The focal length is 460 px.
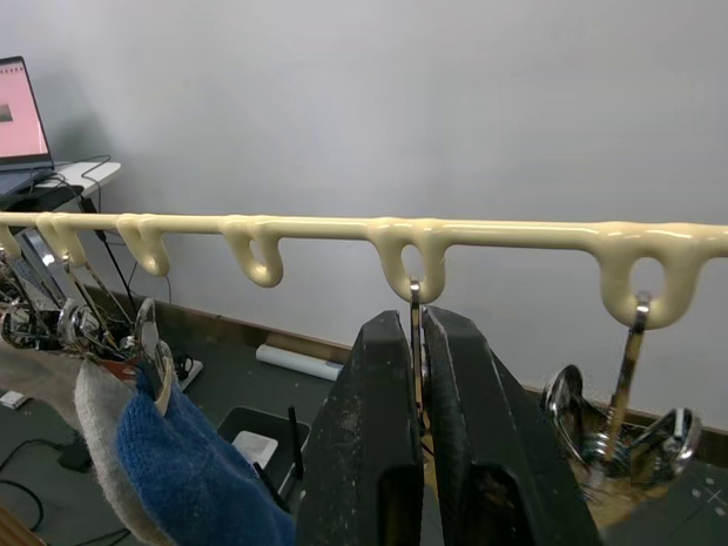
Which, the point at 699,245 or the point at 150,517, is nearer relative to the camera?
the point at 699,245

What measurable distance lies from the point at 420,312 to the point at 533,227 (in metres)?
0.031

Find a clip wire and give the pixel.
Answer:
(415,335)

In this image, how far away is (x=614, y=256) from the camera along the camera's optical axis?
93 millimetres

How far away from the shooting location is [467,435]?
2.47 inches

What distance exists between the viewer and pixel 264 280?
5.13 inches

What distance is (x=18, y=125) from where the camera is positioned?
1015 mm

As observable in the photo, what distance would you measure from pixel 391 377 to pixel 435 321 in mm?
22

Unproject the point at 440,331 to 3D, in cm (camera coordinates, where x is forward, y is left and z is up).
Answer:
(8.6, -1.4, -1.1)

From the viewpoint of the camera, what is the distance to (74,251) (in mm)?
165

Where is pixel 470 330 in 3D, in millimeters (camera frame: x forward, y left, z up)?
(85, -20, -11)

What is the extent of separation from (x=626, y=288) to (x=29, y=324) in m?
0.199

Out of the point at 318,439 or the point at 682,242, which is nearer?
the point at 318,439

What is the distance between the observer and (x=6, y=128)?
40.27 inches

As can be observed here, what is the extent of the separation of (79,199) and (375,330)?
40.60 inches

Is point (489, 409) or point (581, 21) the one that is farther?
point (581, 21)

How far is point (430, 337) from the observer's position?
9.1 centimetres

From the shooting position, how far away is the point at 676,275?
9.1cm
